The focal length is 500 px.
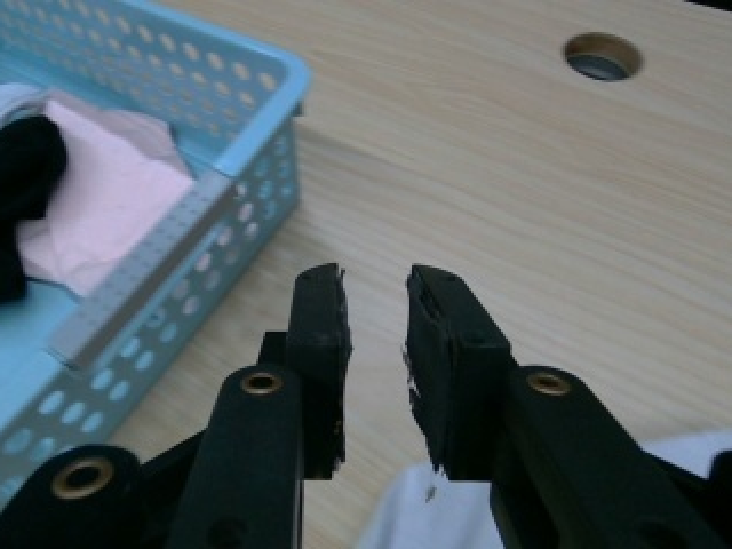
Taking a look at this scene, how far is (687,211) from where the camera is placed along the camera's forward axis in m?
0.269

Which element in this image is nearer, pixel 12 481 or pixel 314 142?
pixel 12 481

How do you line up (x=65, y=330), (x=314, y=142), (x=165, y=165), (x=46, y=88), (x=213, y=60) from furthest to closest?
1. (x=46, y=88)
2. (x=314, y=142)
3. (x=165, y=165)
4. (x=213, y=60)
5. (x=65, y=330)

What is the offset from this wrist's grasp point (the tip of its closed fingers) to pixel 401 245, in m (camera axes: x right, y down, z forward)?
(0.017, -0.021, 0.144)

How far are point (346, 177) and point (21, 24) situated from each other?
0.223m

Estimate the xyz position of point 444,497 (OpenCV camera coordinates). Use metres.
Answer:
(0.031, 0.088, 0.198)

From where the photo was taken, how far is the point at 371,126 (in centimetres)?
29.8

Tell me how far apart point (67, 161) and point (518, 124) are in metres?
0.255

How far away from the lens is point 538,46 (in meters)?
0.336

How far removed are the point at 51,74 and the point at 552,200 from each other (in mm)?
324

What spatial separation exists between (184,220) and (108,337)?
4.4cm

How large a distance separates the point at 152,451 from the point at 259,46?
177 mm

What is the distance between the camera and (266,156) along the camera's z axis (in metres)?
0.209

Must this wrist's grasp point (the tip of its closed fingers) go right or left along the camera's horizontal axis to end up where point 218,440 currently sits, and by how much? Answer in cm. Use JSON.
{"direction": "left", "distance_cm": 1.9}

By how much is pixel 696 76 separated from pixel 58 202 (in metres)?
0.384

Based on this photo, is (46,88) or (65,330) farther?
(46,88)

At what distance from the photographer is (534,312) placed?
0.239 m

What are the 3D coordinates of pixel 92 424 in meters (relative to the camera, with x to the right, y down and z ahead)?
(-0.107, 0.059, 0.186)

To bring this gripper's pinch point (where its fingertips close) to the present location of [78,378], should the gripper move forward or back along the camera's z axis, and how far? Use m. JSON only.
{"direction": "forward", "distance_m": 0.052}

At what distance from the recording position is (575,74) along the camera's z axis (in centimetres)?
32.2

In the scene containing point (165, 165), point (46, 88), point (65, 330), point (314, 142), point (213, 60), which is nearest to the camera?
point (65, 330)

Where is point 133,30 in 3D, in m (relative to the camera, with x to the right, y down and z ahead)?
(-0.114, -0.120, 0.236)

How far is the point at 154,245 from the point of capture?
0.510ft

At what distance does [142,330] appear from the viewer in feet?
0.610

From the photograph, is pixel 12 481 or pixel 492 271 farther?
pixel 492 271

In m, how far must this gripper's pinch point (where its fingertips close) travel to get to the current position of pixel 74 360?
0.091

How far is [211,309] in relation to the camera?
23.2 cm
